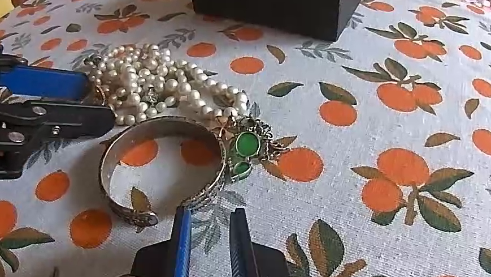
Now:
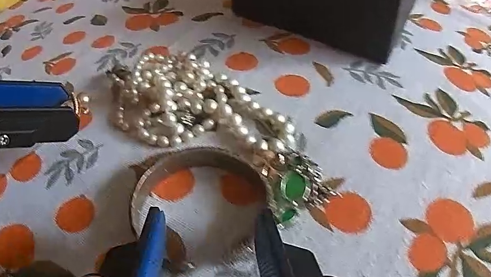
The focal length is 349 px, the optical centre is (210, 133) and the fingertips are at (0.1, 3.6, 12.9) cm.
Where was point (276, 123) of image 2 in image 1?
[231, 95]
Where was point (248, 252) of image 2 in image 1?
[207, 203]
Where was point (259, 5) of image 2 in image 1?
[215, 0]
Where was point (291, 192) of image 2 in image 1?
[244, 149]
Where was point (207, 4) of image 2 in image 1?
[171, 6]
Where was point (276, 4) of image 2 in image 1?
out of view
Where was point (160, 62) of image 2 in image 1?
[125, 54]
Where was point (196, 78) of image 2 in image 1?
[158, 64]
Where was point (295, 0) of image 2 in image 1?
out of view
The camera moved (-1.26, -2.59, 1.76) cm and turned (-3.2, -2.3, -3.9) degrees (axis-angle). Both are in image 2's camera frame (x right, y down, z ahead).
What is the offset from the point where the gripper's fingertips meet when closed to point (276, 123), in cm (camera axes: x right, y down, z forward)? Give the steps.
In image 1: (231, 95)
Lens distortion: small
With the camera's turn undone = (231, 95) rotated by (3.2, 2.3, 3.9) degrees = (249, 77)
Shift in y = 77 - 123 = -46 px
Pixels from centre = 77 - 133 = -56 px
Depth = (focal length × move down - pixels from centre × move ahead) / shift = (349 × (-2.59) - (-56) × 1.76) / (-46) = (-903.91 - (-98.56)) / (-46) = -805.35 / (-46) = 17.5 cm
Right of the camera = (x - centre x) × depth / focal length = (276 - 210) × 17.5 / 349 = 3.3 cm
Down from the camera = (y - centre y) × depth / focal length = (123 - 133) × 17.5 / 349 = -0.5 cm
From the fingertips = (right, down, depth) - fingertips = (3.3, -0.5, 17.5) - (0.1, 3.6, 12.9) = (3.2, -4.1, 4.6) cm
Between the fingers? no
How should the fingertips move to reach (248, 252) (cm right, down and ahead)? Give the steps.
In image 1: (207, 203)
Lens distortion: small
With the camera's turn undone = (207, 203) rotated by (3.2, 2.3, 3.9) degrees = (217, 183)
Shift in y = 183 - 252 = -69 px
Pixels from centre = 183 - 133 = 50 px
Depth = (focal length × move down - pixels from centre × move ahead) / shift = (349 × (-2.59) - 50 × 1.76) / (-69) = (-903.91 - 88) / (-69) = -991.91 / (-69) = 14.4 cm
Right of the camera ≈ 1.7 cm
Down from the camera ≈ 5.1 cm
From the fingertips = (right, down, depth) - fingertips = (1.7, 5.1, 14.4) - (0.1, 3.6, 12.9) = (1.6, 1.5, 1.5) cm
Between the fingers? maybe
